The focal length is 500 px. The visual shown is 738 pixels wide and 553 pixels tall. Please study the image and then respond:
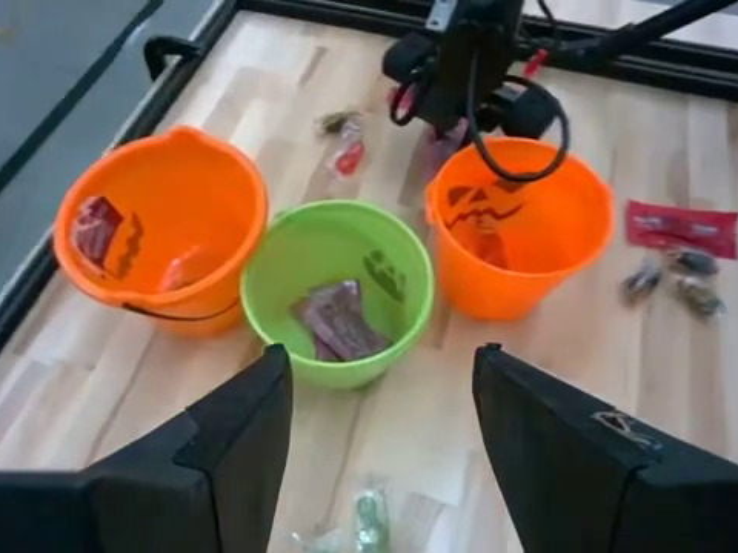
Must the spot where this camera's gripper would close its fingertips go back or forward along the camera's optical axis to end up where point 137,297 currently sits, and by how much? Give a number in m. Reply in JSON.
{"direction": "forward", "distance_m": 0.231}

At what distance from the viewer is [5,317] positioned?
1.527 feet

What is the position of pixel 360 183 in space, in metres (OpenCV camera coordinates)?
(-0.011, -0.106, 0.573)

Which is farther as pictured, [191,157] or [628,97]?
[628,97]

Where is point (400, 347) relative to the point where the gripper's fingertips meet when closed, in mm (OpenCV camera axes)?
(18, 31, 247)

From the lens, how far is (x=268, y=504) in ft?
0.274

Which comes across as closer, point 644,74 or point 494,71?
point 494,71

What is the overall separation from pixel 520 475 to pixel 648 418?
435 mm

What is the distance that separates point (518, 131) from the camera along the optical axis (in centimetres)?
49.8

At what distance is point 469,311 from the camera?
48.6 centimetres

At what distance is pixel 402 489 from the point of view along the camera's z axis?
0.414m

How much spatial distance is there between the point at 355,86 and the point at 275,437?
0.629 metres

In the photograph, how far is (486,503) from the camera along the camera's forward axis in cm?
41.1

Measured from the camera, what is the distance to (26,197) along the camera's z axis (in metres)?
1.611

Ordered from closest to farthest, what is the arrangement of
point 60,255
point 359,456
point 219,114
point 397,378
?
point 60,255 < point 359,456 < point 397,378 < point 219,114

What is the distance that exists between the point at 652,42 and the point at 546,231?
1.209ft

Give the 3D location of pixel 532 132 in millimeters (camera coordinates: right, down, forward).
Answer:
(159, -141, 498)

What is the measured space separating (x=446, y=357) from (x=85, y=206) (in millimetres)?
345

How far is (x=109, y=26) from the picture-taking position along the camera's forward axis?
2.067 m

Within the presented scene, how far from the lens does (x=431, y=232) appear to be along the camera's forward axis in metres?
0.543

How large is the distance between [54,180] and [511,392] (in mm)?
1944

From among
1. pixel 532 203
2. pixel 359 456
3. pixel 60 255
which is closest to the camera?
pixel 60 255

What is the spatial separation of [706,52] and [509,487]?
30.65 inches

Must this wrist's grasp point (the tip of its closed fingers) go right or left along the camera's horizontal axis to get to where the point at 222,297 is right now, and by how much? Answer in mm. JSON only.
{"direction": "left", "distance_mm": 117}

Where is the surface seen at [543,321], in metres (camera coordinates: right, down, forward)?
(0.169, 0.044, 0.494)

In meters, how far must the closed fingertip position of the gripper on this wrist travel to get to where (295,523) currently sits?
0.347

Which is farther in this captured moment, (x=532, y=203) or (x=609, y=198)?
(x=532, y=203)
